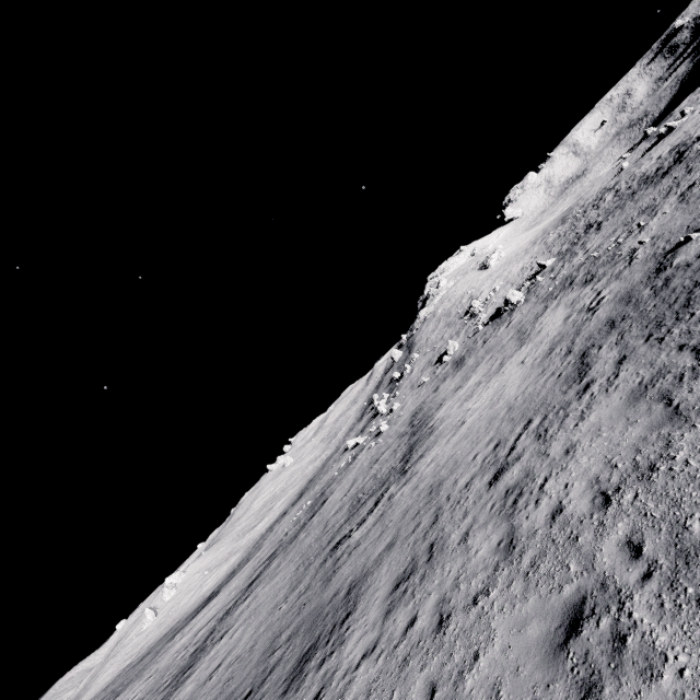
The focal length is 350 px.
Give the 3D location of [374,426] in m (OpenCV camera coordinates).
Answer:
(3.48, 10.76, 49.53)

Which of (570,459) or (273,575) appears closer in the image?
(570,459)

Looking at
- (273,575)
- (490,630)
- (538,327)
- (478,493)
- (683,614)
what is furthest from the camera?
(273,575)

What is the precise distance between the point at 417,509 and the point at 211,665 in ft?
47.8

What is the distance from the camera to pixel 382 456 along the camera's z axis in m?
27.6

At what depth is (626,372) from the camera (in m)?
9.56

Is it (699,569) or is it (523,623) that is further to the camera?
(523,623)

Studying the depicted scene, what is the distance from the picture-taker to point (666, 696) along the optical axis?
3.63m

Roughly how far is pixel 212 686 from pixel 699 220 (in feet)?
93.6

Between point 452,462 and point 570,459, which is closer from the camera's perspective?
point 570,459

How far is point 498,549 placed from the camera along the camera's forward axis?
7.64 meters

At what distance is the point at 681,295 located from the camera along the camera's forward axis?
35.4 ft

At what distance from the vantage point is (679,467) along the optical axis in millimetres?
5730

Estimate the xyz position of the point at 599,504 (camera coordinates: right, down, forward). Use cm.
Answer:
(458, 283, 641)

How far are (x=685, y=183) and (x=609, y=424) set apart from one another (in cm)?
2104

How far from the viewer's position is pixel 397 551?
11.5m

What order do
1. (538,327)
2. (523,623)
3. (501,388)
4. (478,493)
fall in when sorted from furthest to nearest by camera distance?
(538,327)
(501,388)
(478,493)
(523,623)

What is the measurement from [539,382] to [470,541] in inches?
317

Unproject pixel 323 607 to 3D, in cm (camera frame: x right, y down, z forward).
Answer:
(-97, 930, 1263)

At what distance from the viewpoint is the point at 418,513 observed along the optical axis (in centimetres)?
1277

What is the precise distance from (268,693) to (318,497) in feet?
90.4

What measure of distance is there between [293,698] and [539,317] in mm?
22478

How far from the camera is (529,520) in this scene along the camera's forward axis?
7.61 meters
